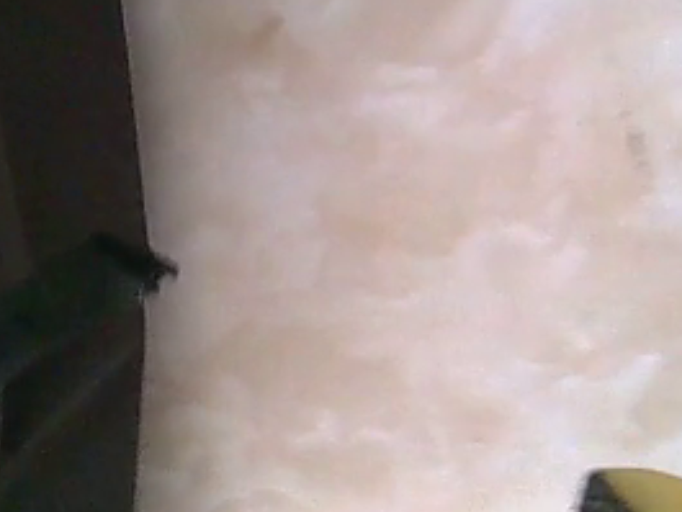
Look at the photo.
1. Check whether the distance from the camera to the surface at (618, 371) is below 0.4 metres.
yes
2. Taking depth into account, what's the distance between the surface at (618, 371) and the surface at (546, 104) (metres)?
roughly 0.057 metres
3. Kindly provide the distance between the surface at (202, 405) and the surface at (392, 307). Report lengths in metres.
roughly 0.050 metres
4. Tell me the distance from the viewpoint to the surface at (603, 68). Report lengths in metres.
roughly 0.206 metres
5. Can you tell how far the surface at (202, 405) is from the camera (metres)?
roughly 0.235 metres
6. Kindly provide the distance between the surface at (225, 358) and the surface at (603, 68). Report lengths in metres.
roughly 0.103 metres
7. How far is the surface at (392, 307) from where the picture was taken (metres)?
roughly 0.223 metres
